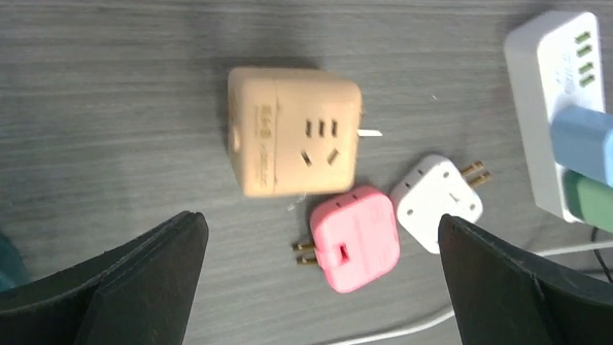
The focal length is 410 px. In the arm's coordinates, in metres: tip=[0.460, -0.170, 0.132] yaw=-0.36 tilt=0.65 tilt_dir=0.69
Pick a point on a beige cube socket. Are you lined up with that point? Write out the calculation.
Beige cube socket: pixel (294, 117)
Going straight down, the gripper lands at: (285, 178)
Error right in the picture ≈ 0.005 m
Error up in the picture ≈ 0.029 m
Picture right, in the arm's axes = (cos(yaw), sin(yaw)) = (cos(-0.36), sin(-0.36)) = (0.936, -0.352)
Picture up, in the arm's axes = (-sin(yaw), cos(yaw)) = (0.352, 0.936)
Move = error right * picture right + error up * picture up = 0.005 * (0.936, -0.352) + 0.029 * (0.352, 0.936) = (0.015, 0.025) m
Goal = tip + move = (0.460, -0.170) + (0.015, 0.025) = (0.475, -0.145) m
Distance to move = sqrt(0.015^2 + 0.025^2) = 0.029 m
Lined up (within 0.02 m)? 0.029 >= 0.02, so no
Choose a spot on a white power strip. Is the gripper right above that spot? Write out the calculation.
White power strip: pixel (552, 50)
Going straight down, the gripper lands at: (285, 178)
Error right in the picture ≈ 0.182 m
Error up in the picture ≈ 0.057 m
Picture right, in the arm's axes = (cos(yaw), sin(yaw)) = (cos(-0.36), sin(-0.36)) = (0.936, -0.352)
Picture up, in the arm's axes = (-sin(yaw), cos(yaw)) = (0.352, 0.936)
Move = error right * picture right + error up * picture up = 0.182 * (0.936, -0.352) + 0.057 * (0.352, 0.936) = (0.190, -0.011) m
Goal = tip + move = (0.460, -0.170) + (0.190, -0.011) = (0.650, -0.181) m
Distance to move = sqrt(0.190^2 + (-0.011)^2) = 0.190 m
Lined up (within 0.02 m)? 0.190 >= 0.02, so no
